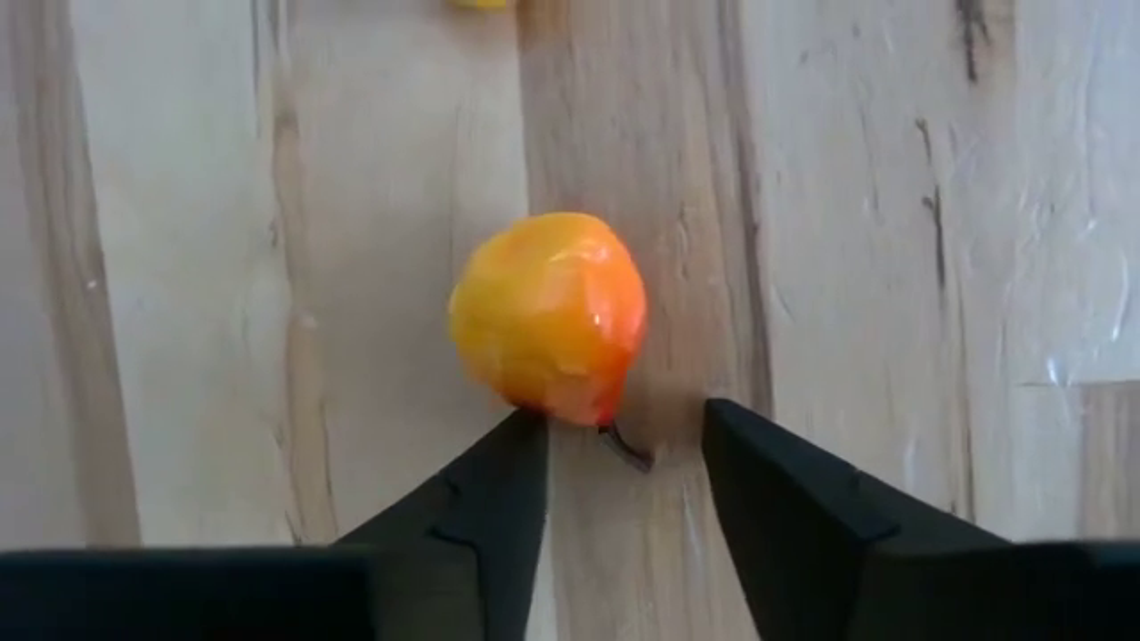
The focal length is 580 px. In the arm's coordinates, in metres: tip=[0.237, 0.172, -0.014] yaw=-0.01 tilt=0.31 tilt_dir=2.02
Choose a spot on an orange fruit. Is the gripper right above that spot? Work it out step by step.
Orange fruit: pixel (547, 296)
Going straight down, the gripper lands at: (637, 418)
Gap right in the image ≈ -0.011 m
Gap up in the image ≈ 0.024 m
Image right, in the arm's axes = (cos(yaw), sin(yaw)) = (cos(-0.01), sin(-0.01)) = (1.000, -0.010)
Image up, in the arm's axes = (-sin(yaw), cos(yaw)) = (0.010, 1.000)
Move = gap right × image right + gap up × image up = -0.011 × (1.000, -0.010) + 0.024 × (0.010, 1.000) = (-0.011, 0.024) m
Target = tip + move = (0.237, 0.172) + (-0.011, 0.024) = (0.226, 0.196) m
Distance to move = √((-0.011)² + 0.024²) = 0.026 m
Lined up (within 0.02 m)? 0.026 ≥ 0.02, so no
